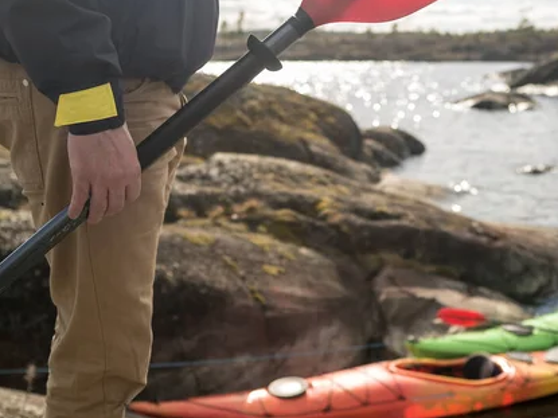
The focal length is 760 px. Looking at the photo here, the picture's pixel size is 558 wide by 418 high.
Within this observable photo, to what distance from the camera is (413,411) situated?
7414 mm

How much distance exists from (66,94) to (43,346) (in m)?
5.46

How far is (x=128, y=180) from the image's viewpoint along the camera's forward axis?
187 centimetres

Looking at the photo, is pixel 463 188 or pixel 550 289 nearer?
pixel 550 289

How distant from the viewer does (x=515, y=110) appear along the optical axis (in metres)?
44.8

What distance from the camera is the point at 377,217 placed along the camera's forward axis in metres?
9.99

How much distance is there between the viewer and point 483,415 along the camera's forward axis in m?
7.65

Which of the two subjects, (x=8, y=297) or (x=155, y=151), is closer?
(x=155, y=151)

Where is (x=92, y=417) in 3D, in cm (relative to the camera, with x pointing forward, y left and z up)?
(216, 52, -58)

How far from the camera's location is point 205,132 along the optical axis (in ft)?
40.3

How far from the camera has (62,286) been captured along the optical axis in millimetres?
2164

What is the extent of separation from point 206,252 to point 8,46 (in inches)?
233

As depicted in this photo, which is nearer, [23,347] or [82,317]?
[82,317]

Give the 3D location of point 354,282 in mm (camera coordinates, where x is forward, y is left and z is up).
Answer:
(8896, -881, -865)

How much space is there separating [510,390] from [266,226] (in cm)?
333

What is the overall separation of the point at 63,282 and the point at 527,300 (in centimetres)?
965

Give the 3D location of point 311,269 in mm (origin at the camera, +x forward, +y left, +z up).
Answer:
(8523, -361, -676)

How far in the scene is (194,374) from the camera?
7.24 metres

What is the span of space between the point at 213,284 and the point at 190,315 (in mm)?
406

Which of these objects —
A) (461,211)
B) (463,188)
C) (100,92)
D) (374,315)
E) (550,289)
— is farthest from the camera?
(463,188)

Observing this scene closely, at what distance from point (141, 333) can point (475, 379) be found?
6.45 meters

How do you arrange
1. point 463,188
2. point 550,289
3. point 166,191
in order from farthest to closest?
1. point 463,188
2. point 550,289
3. point 166,191

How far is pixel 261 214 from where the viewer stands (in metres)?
9.32
